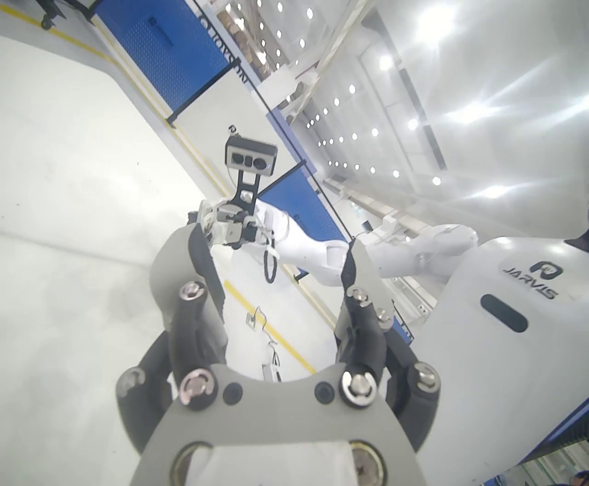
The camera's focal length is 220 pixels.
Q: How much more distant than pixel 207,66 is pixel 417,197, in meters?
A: 3.2 metres.
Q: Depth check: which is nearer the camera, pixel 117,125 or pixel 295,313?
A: Pixel 117,125.
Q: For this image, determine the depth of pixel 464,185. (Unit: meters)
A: 4.3 metres.
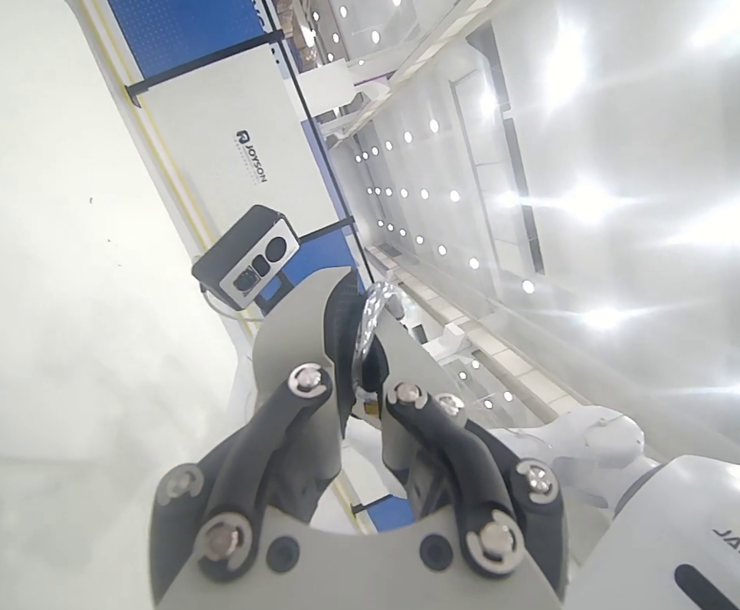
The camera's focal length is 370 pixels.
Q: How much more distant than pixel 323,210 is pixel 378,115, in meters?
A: 3.9 metres.
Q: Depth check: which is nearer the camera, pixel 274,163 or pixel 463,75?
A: Pixel 274,163.
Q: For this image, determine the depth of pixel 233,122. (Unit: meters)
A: 2.7 metres.
